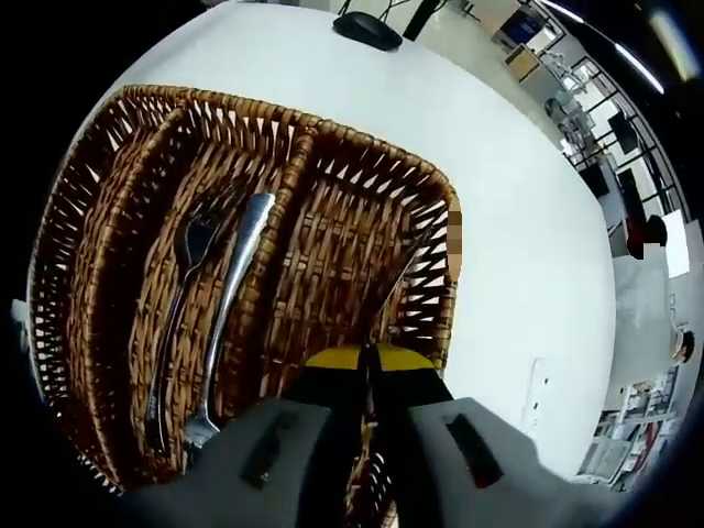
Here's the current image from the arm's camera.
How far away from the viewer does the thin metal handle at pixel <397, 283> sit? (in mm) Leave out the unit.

132

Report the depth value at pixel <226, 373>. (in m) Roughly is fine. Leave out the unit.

0.09

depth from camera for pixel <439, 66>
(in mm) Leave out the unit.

259

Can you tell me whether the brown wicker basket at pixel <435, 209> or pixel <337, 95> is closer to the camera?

brown wicker basket at pixel <435, 209>

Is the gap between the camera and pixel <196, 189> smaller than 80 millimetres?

no

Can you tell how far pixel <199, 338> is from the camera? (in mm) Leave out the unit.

93

